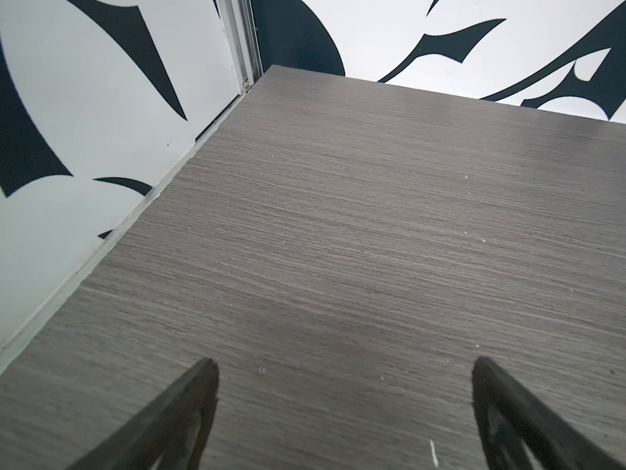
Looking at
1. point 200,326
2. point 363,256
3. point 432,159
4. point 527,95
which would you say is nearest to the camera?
point 200,326

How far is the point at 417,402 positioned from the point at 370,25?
41.0 centimetres

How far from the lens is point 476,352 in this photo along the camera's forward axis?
0.526 ft

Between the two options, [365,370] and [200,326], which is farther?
[200,326]

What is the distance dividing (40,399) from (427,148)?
0.358m

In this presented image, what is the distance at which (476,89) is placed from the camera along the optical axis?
0.358 meters

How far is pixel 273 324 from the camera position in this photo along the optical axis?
0.577 ft

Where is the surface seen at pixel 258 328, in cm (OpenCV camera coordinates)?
(-3.4, 5.6, 17.5)

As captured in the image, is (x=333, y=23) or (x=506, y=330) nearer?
(x=506, y=330)

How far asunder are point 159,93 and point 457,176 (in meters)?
0.330

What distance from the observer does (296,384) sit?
15.4cm

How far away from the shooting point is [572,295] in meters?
0.181

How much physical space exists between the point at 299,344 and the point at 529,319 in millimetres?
159

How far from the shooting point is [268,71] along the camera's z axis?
40.4 centimetres

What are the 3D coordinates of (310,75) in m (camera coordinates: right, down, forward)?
(-0.003, -0.227, 0.400)

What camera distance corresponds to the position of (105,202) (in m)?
0.266

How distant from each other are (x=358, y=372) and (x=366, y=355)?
11 millimetres

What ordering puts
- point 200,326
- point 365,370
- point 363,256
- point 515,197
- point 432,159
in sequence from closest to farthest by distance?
1. point 365,370
2. point 200,326
3. point 363,256
4. point 515,197
5. point 432,159

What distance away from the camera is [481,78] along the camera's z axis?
0.347 metres

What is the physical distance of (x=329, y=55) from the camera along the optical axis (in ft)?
1.276

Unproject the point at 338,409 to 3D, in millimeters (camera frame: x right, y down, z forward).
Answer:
(15, 90, 146)

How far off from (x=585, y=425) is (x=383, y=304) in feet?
0.411

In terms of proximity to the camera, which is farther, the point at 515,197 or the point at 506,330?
the point at 515,197
